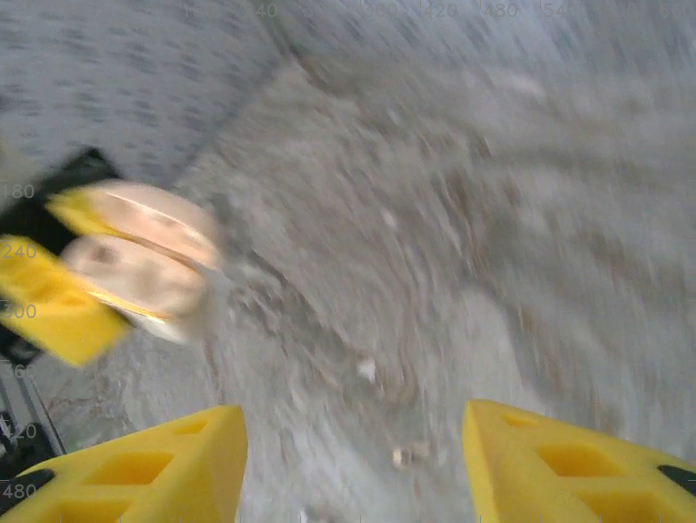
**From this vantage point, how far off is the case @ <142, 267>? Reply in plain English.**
Around 14.5 cm.

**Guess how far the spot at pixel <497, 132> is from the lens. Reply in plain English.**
Its depth is about 50.4 cm.

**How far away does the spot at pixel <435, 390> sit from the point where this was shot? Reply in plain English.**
It's 37.6 cm away.

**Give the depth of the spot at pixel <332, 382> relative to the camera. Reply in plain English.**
Its depth is about 42.0 cm.

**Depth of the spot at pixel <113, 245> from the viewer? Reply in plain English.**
The depth is 15.2 cm.

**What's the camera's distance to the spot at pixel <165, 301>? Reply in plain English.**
Roughly 14.2 cm from the viewpoint.

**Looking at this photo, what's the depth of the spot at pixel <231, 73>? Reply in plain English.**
Depth: 79.0 cm.

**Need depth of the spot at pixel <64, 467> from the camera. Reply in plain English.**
Approximately 6.5 cm.

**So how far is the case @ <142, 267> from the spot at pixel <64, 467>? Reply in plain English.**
9.0 cm or so.

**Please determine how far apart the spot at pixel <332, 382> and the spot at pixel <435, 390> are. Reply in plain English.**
approx 10.4 cm

